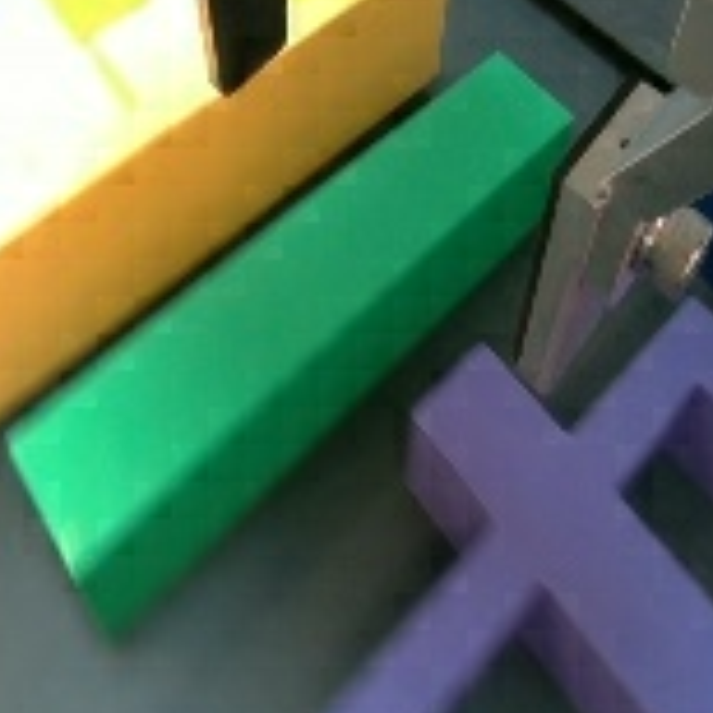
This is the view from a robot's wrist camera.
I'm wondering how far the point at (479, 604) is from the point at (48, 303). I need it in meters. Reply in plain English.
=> A string stretched from the point at (48, 303) to the point at (479, 604) would measure 0.146 m.
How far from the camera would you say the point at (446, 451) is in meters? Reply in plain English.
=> In camera coordinates, the point at (446, 451) has a depth of 0.203 m.
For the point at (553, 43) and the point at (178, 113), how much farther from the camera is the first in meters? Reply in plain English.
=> The depth of the point at (553, 43) exceeds that of the point at (178, 113) by 0.108 m.
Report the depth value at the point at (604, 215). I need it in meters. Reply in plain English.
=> The point at (604, 215) has a depth from the camera of 0.114 m.
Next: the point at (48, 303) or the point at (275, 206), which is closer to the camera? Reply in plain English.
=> Weighing the point at (48, 303) against the point at (275, 206) for camera distance, the nearer is the point at (48, 303).
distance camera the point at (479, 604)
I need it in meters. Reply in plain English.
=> The estimated depth of the point at (479, 604) from the camera is 0.183 m.
